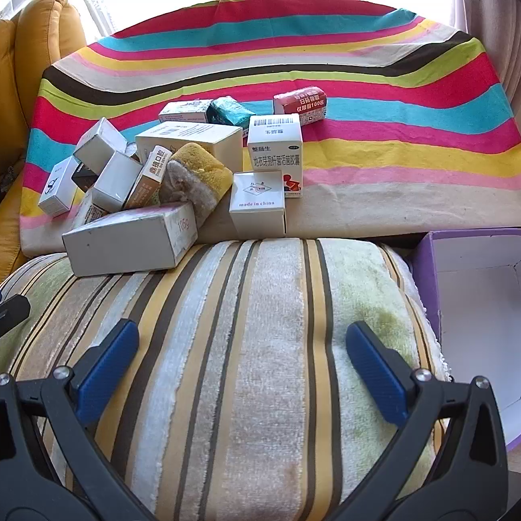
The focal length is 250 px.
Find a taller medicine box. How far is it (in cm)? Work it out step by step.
Position in the image: (275, 156)
Edge pixels: (249, 155), (302, 155)
Span in the image = 302 − 249 = 53 px
True span ≈ 3.9 cm
Depth = focal length × true span ÷ span in the image = 250 × 3.9 ÷ 53 = 18.4 cm
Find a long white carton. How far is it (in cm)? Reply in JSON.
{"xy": [130, 245], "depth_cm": 14.3}
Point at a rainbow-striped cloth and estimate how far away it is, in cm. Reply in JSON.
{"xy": [399, 120], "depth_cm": 25.3}
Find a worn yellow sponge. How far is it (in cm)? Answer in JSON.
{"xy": [198, 180], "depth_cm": 17.0}
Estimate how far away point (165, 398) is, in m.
0.077
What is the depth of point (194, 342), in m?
0.096
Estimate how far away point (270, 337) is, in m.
0.092
